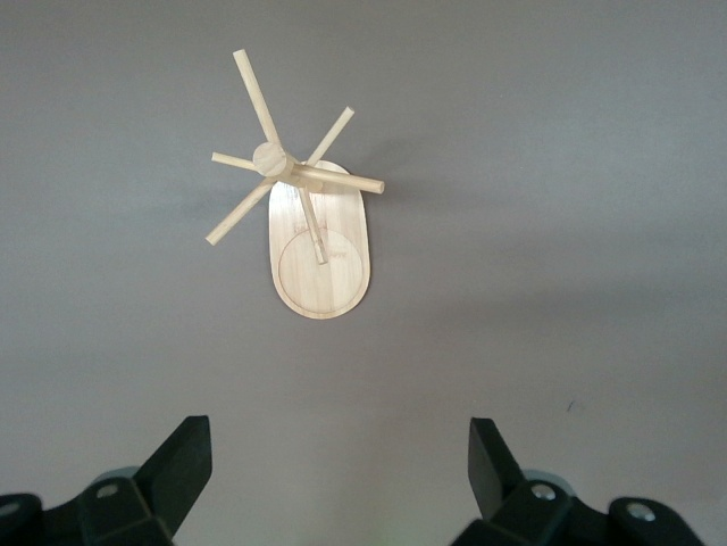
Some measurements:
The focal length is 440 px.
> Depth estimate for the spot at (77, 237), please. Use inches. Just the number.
24.3
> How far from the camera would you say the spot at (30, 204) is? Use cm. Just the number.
60.9
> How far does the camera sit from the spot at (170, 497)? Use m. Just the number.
0.121
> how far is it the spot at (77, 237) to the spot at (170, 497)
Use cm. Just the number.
62.0
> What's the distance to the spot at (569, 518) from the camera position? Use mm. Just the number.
98
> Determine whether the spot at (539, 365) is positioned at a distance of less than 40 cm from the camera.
no
